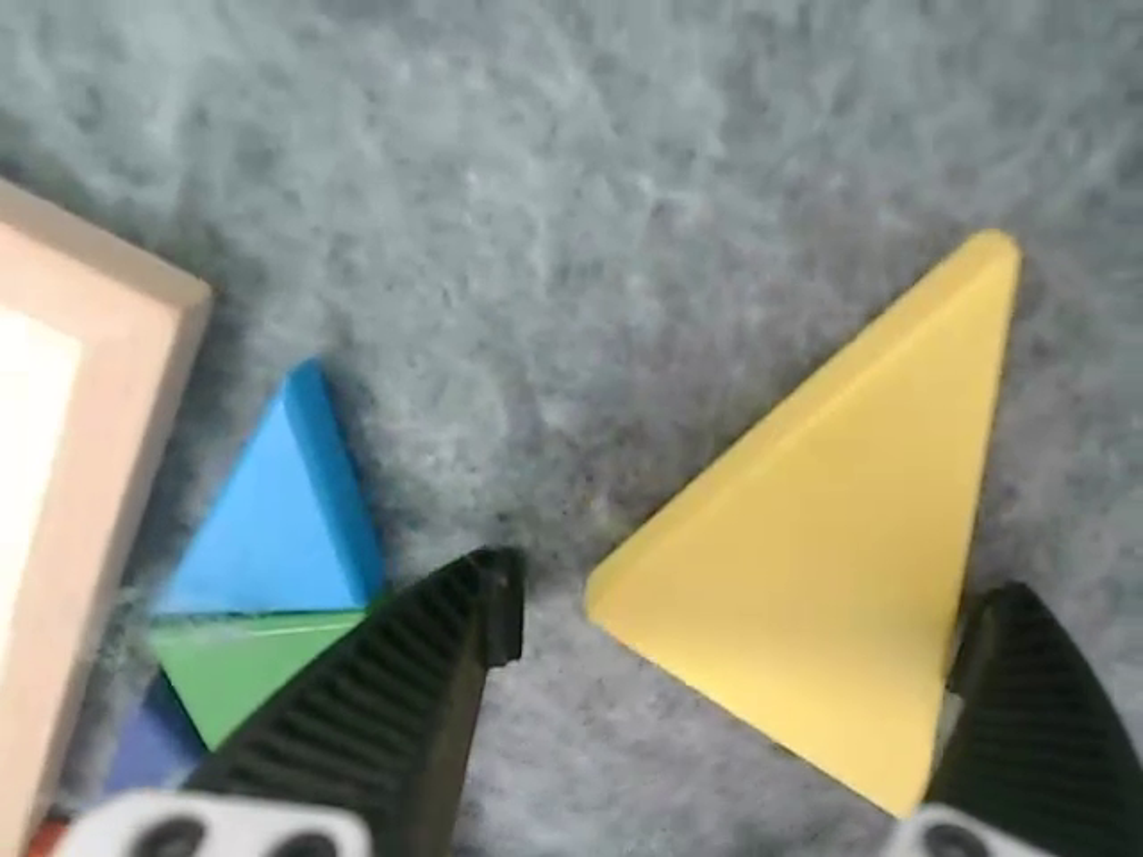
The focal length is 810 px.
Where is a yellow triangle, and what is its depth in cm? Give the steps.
Position in the image: (792, 584)
Edges: (738, 714), (1017, 274)
Span in the image = √((1017 - 738)² + (714 - 274)²) = 521 px
Physical span ≈ 6.7 cm
Depth = focal length · physical span / span in the image = 810 · 6.7 / 521 = 10.4 cm
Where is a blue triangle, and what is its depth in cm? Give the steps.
Position in the image: (283, 543)
Edges: (227, 483), (380, 571)
Span in the image = √((380 - 227)² + (571 - 483)²) = 177 px
Physical span ≈ 2.4 cm
Depth = focal length · physical span / span in the image = 810 · 2.4 / 177 = 11.0 cm
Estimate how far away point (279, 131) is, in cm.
8.8
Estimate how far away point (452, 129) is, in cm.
8.7
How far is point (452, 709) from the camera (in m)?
0.092
